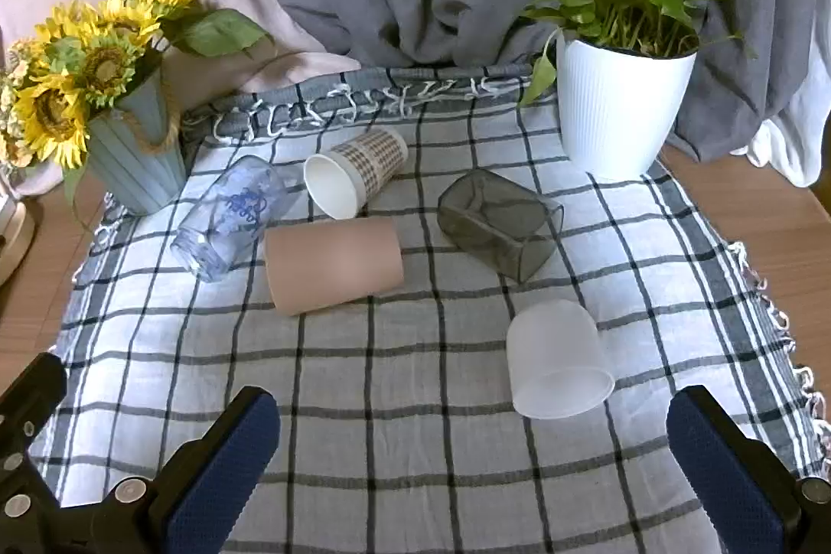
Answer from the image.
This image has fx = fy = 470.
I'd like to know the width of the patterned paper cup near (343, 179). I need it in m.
Roughly 0.059 m.

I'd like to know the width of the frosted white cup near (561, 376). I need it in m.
Roughly 0.063 m.

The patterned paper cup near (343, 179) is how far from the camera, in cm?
Approximately 41.8 cm.

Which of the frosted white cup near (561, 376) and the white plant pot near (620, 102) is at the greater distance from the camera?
The white plant pot is the farther one.

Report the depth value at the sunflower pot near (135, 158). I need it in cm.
That's 41.7 cm.

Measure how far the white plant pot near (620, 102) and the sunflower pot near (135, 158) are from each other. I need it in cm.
roughly 51.0 cm

